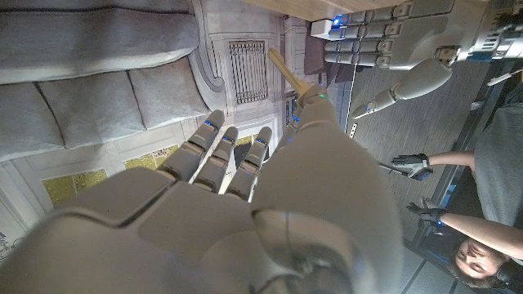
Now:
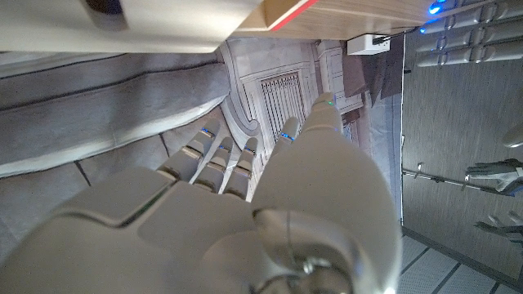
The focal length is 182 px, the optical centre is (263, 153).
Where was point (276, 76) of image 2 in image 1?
[244, 40]
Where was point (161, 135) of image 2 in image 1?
[127, 72]
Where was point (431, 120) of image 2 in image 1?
[378, 113]
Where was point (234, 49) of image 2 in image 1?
[205, 4]
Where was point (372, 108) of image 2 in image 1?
[326, 89]
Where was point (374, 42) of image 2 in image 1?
[332, 29]
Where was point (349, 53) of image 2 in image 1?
[312, 34]
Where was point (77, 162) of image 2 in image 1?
[36, 84]
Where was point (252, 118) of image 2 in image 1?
[217, 75]
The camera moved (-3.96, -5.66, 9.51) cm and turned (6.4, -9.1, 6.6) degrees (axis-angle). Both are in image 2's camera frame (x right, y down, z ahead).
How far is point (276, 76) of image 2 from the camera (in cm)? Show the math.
In image 1: (244, 40)
Lens distortion: small, but non-square pixels can throw off triangulation
Depth ~ 54.9 cm
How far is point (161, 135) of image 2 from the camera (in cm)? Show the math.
In image 1: (127, 72)
Lens distortion: small, but non-square pixels can throw off triangulation
Depth ~ 41.3 cm
